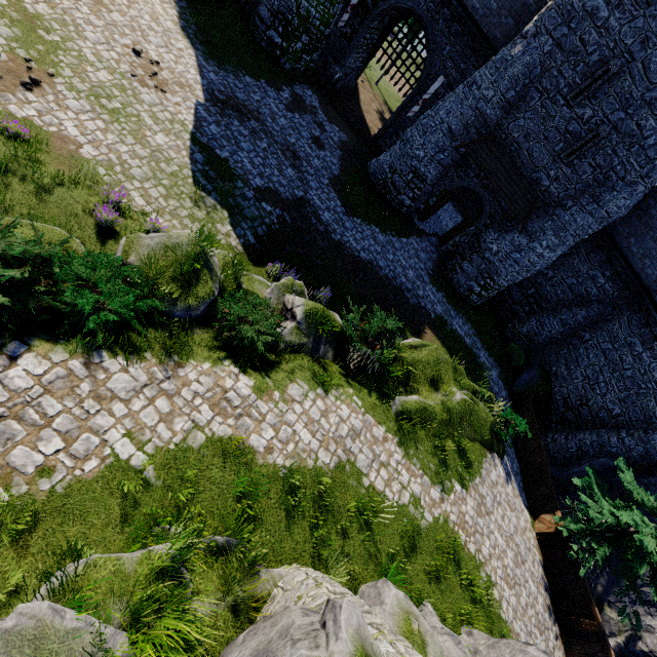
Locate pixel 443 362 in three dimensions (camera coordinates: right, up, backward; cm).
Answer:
(456, -136, -1296)

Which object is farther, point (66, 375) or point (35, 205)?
point (35, 205)

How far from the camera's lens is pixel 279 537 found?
693cm

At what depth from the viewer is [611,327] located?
67.4 ft

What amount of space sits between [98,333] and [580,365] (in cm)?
2557

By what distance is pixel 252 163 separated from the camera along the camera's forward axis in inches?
576

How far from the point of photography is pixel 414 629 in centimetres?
639

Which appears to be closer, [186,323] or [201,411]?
[201,411]

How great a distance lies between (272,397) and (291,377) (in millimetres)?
866

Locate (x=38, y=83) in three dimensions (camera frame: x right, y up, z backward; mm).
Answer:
(-8959, 7564, -10148)

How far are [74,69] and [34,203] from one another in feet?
21.2

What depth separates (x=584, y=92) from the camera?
15539mm

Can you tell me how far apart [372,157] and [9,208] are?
20.8 meters

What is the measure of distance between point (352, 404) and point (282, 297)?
3.88m

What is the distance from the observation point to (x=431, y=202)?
70.3 ft

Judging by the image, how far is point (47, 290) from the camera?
5.86 m

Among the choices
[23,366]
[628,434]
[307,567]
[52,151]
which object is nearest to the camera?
[23,366]

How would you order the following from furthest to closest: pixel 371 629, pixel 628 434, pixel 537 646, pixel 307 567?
pixel 628 434 > pixel 537 646 > pixel 307 567 > pixel 371 629

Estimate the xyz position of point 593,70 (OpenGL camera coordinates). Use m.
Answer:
(12.19, 11.86, -15.09)

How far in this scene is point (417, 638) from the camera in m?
6.25

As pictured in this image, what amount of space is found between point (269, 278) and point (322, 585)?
389 inches

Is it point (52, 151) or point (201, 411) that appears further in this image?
point (52, 151)

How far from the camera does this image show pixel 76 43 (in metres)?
11.6
